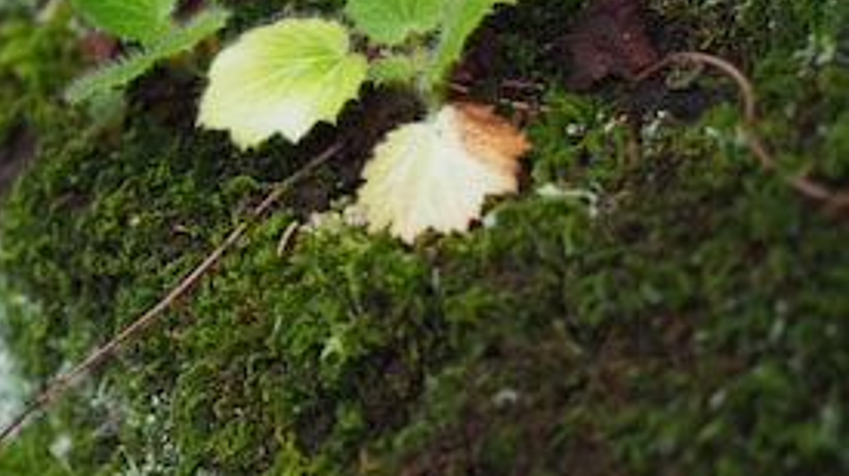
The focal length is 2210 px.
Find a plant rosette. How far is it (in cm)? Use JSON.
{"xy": [415, 32], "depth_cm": 34.2}
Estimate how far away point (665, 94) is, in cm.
33.3
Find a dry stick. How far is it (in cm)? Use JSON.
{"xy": [149, 313], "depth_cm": 35.4}
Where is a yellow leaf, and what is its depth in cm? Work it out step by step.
Position in the image: (439, 171)
Opposite edges: (365, 211), (517, 131)
Size in pixels = √((517 − 365)² + (211 − 131)²) = 172 px
Physical size ≈ 2.6 cm
Distance from the camera = focal length × physical size / size in pixels = 2210 × 2.6 / 172 = 33.4 cm
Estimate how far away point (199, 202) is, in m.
0.359
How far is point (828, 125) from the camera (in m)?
0.308
